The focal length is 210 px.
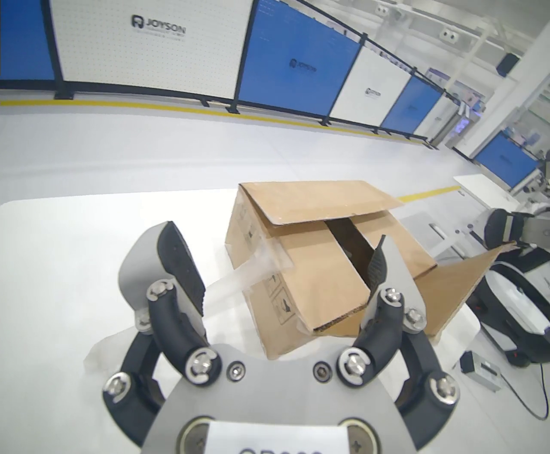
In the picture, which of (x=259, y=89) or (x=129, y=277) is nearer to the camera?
(x=129, y=277)

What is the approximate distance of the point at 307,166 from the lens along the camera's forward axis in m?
2.045

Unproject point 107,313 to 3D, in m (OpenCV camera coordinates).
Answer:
(-0.253, 0.126, 0.284)

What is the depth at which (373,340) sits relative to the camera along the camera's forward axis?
0.067m

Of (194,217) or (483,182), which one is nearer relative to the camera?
(194,217)

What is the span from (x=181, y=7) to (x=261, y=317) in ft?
7.498

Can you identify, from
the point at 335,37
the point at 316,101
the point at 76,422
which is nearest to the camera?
the point at 76,422

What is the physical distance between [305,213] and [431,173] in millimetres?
3949

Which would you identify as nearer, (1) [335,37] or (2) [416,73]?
(1) [335,37]

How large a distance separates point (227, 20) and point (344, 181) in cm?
214.3

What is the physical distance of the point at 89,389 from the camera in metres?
0.228

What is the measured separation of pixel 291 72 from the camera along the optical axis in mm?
2232

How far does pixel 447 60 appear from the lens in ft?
15.626

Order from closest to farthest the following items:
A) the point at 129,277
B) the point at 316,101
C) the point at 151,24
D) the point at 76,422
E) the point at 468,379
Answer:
the point at 129,277
the point at 76,422
the point at 468,379
the point at 151,24
the point at 316,101

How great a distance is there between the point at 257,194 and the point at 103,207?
1.061 feet

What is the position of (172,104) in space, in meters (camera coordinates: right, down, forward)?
(-1.068, -1.197, 1.939)

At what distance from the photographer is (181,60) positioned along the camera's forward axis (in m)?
1.724

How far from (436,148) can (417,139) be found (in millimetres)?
683

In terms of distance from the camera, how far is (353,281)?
0.281 m

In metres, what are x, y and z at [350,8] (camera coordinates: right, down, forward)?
(1.647, -5.251, 4.543)

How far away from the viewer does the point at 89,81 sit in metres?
1.532

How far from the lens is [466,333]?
494mm

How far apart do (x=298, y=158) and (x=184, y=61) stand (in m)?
1.344
